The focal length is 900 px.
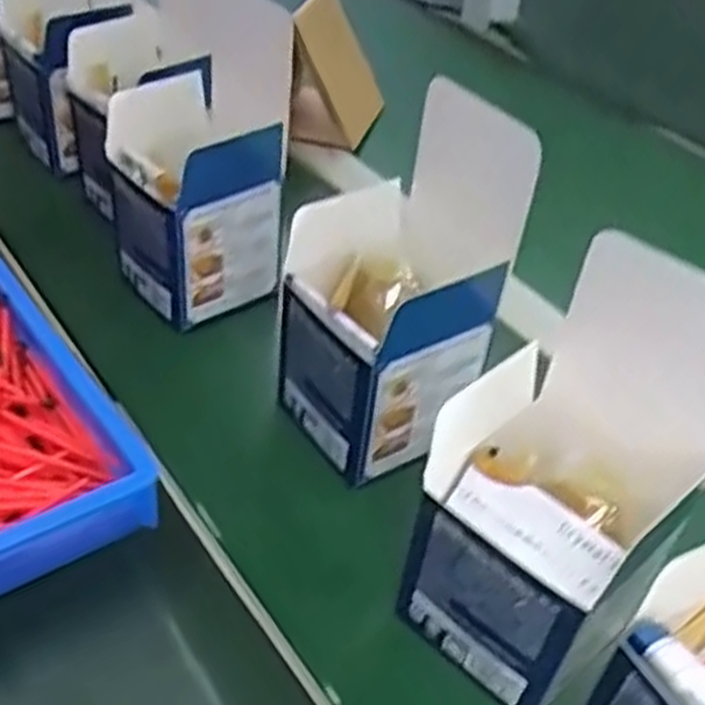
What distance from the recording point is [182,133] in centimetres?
59.7

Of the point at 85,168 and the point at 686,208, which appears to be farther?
the point at 686,208

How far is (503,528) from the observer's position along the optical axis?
1.265 ft

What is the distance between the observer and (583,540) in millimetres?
368

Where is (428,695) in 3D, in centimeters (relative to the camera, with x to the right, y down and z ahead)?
(3.7, 16.3, 42.2)

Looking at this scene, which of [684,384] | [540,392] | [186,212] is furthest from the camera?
[186,212]

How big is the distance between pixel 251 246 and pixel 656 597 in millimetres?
356

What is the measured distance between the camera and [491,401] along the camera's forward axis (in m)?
0.394

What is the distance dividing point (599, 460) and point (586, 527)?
4.0 cm

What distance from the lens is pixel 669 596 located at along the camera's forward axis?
32.8 cm

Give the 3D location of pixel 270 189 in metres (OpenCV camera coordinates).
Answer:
(-0.052, -0.102, 0.573)

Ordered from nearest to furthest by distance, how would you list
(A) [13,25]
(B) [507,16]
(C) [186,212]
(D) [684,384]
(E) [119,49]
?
(D) [684,384], (C) [186,212], (E) [119,49], (A) [13,25], (B) [507,16]

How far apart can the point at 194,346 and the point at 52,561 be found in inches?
9.46

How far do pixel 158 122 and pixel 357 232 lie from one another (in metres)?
0.173

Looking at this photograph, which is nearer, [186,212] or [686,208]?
[186,212]

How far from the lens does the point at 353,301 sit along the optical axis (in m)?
0.489

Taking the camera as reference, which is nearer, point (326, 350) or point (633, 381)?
point (633, 381)

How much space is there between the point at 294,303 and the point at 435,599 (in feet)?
0.552

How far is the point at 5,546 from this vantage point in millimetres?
379

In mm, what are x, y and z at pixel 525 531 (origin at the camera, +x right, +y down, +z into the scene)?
(72, 75, 381)

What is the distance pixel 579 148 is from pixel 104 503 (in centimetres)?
50.8

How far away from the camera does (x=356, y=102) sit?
0.797 metres

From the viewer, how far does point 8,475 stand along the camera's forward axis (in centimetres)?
43.4
